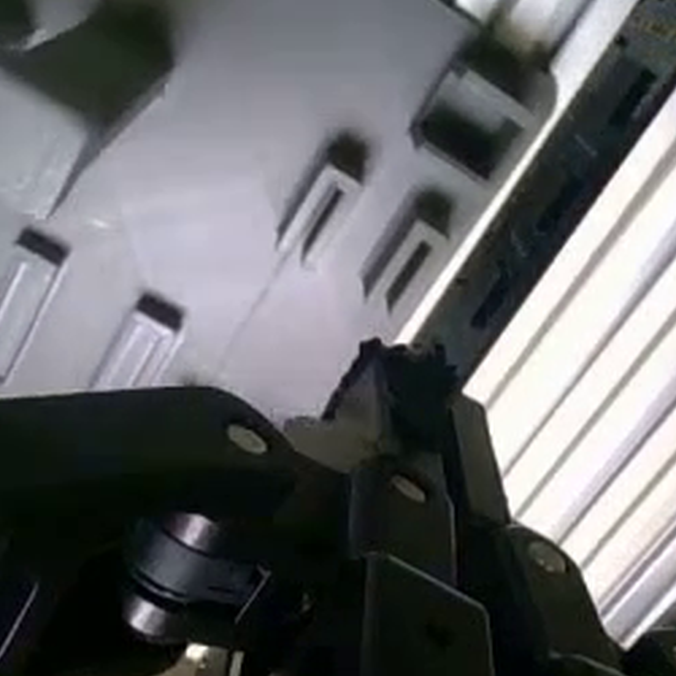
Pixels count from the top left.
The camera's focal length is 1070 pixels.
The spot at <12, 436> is 301 millimeters above the table.
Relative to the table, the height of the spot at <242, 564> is 295 millimeters.
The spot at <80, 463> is 301 millimeters above the table.
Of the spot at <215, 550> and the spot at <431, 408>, the spot at <431, 408> is lower.
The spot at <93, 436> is 296 millimeters above the table.
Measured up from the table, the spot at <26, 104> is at 144 millimeters.
